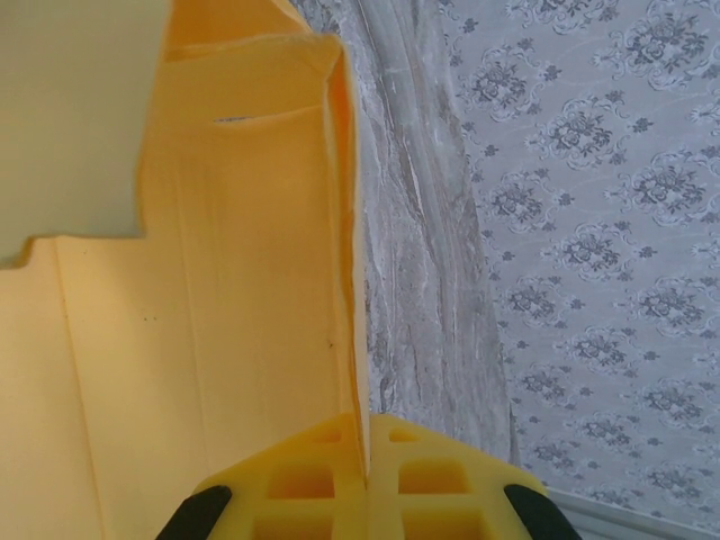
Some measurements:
Please tell me the depth of the surface at column 638, row 471 as seen from the camera. (Unit: inches) Somewhere near 20.3 in.
Compared with the surface at column 609, row 441, is the surface at column 649, row 237 closer to the camera? yes
Range to the surface at column 471, row 260 (inches)? Somewhere near 17.2 in.
Of the surface at column 469, row 223 and the surface at column 512, row 497, which one is farther from the camera? The surface at column 469, row 223.
Along the viewing direction, how far away is the surface at column 491, row 421 (inches)? Its depth is about 18.8 in.
